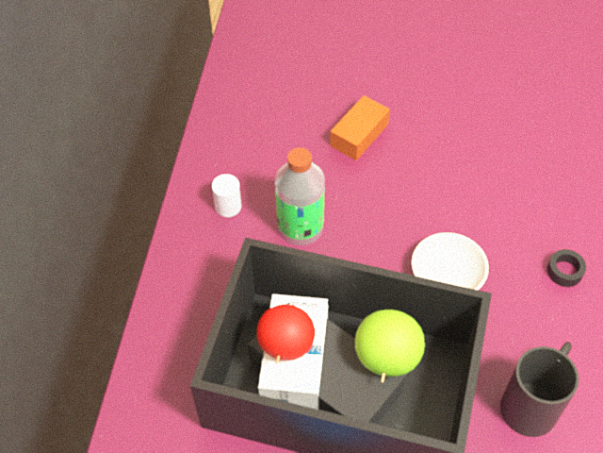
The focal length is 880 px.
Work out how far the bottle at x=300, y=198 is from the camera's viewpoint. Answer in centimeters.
111.2
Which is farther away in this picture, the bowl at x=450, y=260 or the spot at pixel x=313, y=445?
bowl at x=450, y=260
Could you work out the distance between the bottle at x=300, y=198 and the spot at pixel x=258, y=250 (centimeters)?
9.5
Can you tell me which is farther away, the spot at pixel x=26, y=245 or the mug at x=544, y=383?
spot at pixel x=26, y=245
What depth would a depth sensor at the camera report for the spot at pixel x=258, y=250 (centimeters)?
106.3
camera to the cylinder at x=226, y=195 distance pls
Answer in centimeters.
118.6
